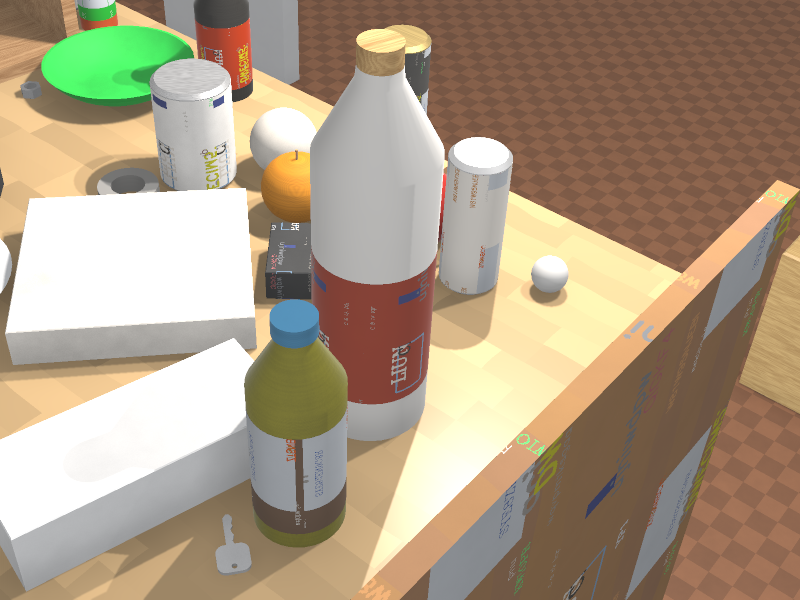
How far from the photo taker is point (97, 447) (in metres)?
0.756

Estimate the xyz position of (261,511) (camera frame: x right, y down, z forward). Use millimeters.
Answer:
(-94, 144, 759)

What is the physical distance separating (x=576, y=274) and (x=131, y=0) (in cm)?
258.5

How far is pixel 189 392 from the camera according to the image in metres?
0.798

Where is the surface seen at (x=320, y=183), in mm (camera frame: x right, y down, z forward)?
(-51, -74, 713)

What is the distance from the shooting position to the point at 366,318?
76.4 centimetres

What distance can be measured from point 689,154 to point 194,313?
209.2cm

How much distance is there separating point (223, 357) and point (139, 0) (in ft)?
8.779

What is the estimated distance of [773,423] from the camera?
207.1 cm

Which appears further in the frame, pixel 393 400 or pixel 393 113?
pixel 393 400

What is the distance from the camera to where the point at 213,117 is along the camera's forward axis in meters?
1.025

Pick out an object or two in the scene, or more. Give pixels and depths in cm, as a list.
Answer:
- box (123, 463): 74.6 cm
- key (232, 553): 75.9 cm

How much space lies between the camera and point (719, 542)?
185.8 cm

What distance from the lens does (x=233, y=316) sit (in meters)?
0.892

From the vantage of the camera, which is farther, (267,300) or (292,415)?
(267,300)

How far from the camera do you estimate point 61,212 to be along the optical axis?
986mm

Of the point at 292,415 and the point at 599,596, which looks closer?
the point at 292,415
